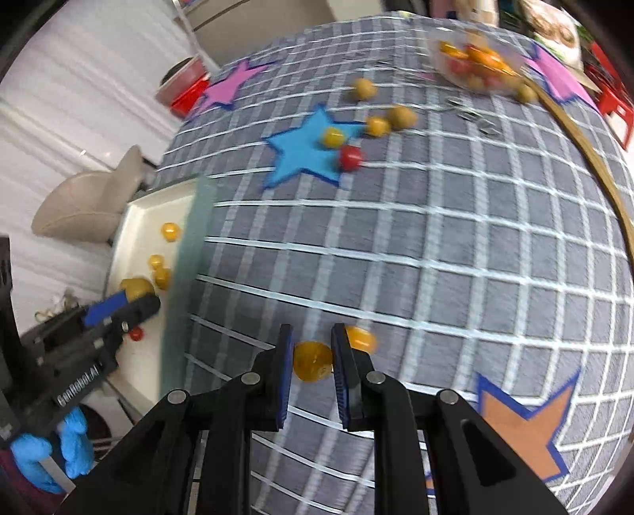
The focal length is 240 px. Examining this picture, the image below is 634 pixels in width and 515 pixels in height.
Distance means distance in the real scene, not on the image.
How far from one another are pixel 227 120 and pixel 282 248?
26.6cm

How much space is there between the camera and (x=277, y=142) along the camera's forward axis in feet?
0.827

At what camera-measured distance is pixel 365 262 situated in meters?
0.176

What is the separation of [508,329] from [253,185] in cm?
26.6

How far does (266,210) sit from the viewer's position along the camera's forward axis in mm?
228

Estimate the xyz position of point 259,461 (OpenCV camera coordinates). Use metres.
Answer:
(-0.045, 0.168, 0.162)

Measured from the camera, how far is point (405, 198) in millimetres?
177

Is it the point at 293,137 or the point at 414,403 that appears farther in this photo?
the point at 293,137

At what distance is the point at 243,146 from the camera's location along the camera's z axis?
27.5 centimetres

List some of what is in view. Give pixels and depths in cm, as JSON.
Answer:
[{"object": "soft yellow tomato", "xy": [312, 366], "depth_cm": 11.5}]

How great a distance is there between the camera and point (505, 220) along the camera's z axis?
0.139 meters

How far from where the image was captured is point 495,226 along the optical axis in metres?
0.142

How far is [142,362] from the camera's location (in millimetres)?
245

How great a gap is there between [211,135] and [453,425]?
42.3cm

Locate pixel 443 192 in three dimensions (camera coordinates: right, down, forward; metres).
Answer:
(0.104, -0.061, 0.165)

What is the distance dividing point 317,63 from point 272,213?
281mm

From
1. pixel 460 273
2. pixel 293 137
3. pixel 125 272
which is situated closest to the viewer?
pixel 460 273

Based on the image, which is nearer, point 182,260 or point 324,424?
point 324,424
